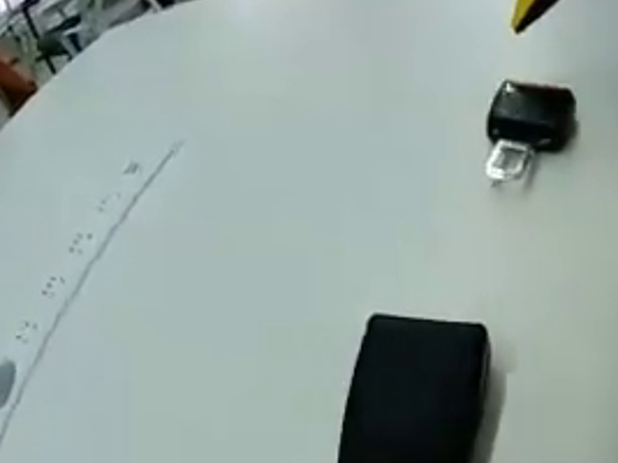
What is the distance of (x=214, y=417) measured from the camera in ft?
0.752

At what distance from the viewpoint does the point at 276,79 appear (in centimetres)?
45.0

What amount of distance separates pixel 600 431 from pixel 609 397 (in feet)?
0.055

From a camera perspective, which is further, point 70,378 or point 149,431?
point 70,378

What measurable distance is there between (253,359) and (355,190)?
122 mm

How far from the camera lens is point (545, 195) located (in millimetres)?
251

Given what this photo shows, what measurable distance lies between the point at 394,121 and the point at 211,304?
0.586 feet

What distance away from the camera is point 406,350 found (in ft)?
0.611

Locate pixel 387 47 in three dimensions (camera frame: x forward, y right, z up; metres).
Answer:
(0.429, 0.065, 0.171)

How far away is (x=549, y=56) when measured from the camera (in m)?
0.348

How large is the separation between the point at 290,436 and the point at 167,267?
152mm

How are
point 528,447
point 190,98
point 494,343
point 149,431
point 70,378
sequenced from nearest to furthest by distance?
point 528,447 → point 494,343 → point 149,431 → point 70,378 → point 190,98

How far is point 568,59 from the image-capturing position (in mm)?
340

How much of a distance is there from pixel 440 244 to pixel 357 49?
26.1 cm

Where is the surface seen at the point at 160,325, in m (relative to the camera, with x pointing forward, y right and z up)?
(0.284, -0.092, -0.054)

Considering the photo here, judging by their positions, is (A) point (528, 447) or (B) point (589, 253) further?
(B) point (589, 253)

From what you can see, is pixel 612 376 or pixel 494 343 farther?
pixel 494 343

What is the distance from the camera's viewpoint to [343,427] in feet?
0.582

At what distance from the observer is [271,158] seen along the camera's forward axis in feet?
1.174

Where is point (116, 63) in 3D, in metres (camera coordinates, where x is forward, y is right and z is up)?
(0.693, -0.313, 0.253)

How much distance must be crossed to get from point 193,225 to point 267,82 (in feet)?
0.595

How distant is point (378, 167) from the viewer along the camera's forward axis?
31.1cm

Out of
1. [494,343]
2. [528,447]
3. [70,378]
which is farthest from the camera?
[70,378]
